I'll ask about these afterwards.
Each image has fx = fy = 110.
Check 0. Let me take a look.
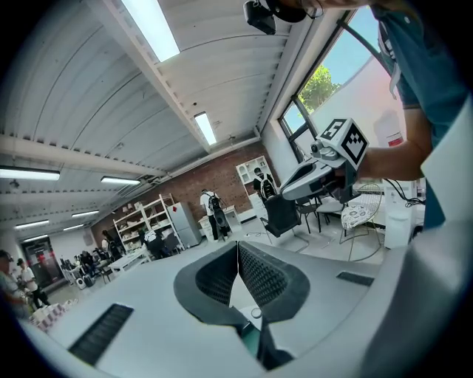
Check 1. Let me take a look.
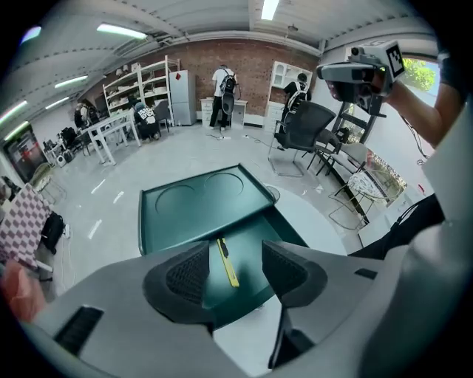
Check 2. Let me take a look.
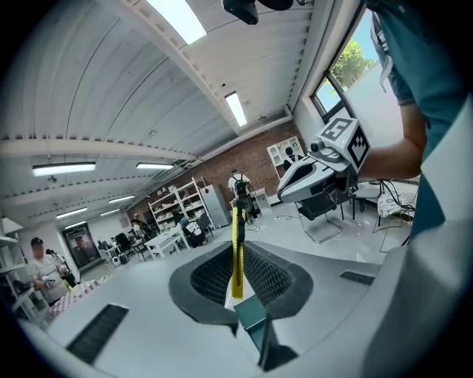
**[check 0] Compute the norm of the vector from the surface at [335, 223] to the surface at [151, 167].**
Estimated: 7.47 m.

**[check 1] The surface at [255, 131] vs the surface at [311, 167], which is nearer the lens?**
Should be the surface at [311, 167].

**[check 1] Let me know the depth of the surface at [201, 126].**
Roughly 4.37 m.

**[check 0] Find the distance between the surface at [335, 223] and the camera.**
2.35 m from the camera.

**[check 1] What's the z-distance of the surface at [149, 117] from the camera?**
Around 2.42 m.

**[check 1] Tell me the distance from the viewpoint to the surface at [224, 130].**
The camera is 4.17 m from the surface at [224, 130].

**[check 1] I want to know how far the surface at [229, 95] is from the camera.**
Maybe 3.11 m.

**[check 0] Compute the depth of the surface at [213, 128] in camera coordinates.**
It's about 4.09 m away.

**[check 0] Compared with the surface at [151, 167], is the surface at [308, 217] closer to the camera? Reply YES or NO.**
YES

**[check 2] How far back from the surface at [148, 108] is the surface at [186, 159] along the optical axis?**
3.62 m, approximately.

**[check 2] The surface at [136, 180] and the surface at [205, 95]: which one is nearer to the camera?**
Pretty sure it's the surface at [205, 95].

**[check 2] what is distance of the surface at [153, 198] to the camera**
The camera is 7.15 m from the surface at [153, 198].

